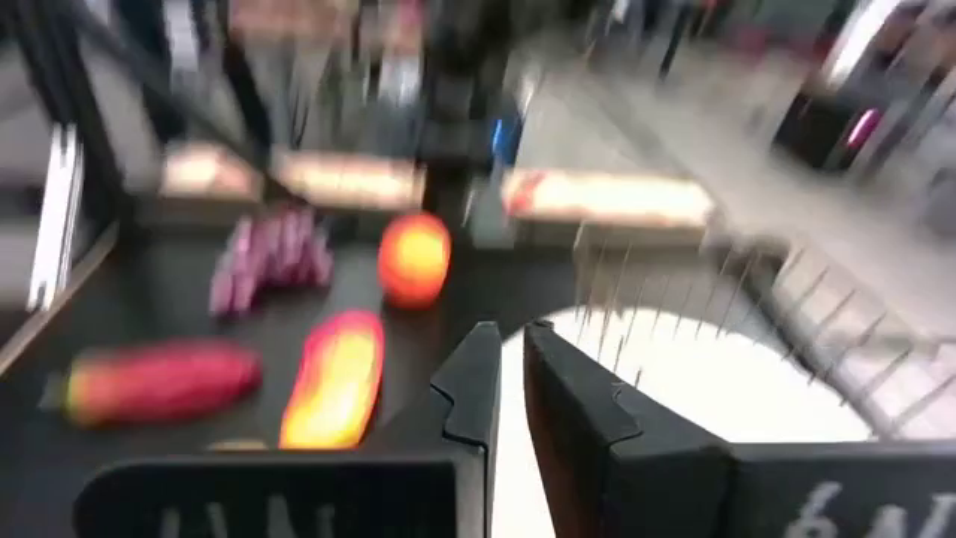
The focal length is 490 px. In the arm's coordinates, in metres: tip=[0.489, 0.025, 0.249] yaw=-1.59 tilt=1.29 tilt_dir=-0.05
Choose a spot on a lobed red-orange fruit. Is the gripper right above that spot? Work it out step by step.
Lobed red-orange fruit: pixel (416, 239)
Going straight down, the gripper lands: below the image
Gap right in the image ≈ -0.046 m
Gap up in the image ≈ 0.289 m
Image right, in the arm's axes = (cos(yaw), sin(yaw)) = (cos(-1.59), sin(-1.59)) = (-0.019, -1.000)
Image up, in the arm's axes = (-sin(yaw), cos(yaw)) = (1.000, -0.019)
Move = gap right · image right + gap up · image up = -0.046 · (-0.019, -1.000) + 0.289 · (1.000, -0.019) = (0.290, 0.041) m
Target = tip + move = (0.489, 0.025) + (0.290, 0.041) = (0.779, 0.066) m
Distance to move = √(0.290² + 0.041²) = 0.293 m
Lined up (within 0.02 m)? 0.293 ≥ 0.02, so no
